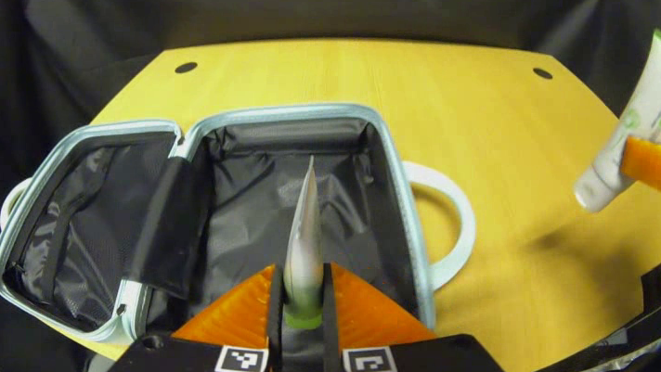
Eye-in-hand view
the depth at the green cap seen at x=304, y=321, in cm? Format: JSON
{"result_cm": 13}
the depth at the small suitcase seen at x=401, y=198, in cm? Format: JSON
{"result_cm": 26}
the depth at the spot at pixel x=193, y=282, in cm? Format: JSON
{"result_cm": 25}
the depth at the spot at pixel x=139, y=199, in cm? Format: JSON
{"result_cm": 29}
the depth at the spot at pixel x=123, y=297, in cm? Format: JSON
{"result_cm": 18}
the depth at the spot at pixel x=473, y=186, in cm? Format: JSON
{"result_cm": 35}
